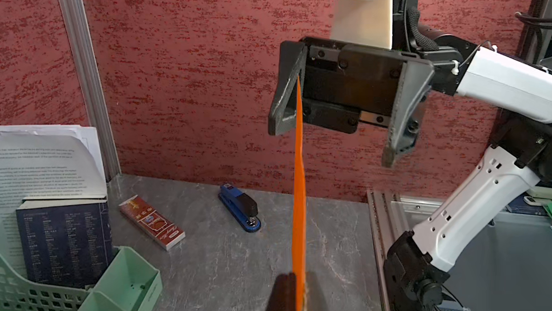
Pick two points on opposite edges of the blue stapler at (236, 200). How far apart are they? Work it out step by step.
Physical size ≈ 14.4 cm
Opposite edges: (224, 184), (259, 228)
Size in pixels = √((259 - 224)² + (228 - 184)²) = 56 px
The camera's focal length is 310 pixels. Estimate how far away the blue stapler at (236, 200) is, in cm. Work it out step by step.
Distance = focal length × physical size / size in pixels = 310 × 14.4 / 56 = 79.7 cm
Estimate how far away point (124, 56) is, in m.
0.77
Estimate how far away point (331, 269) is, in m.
0.65
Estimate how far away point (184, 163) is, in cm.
88.3
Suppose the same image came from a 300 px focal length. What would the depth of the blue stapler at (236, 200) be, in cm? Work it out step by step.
Distance = focal length × physical size / size in pixels = 300 × 14.4 / 56 = 77.1 cm
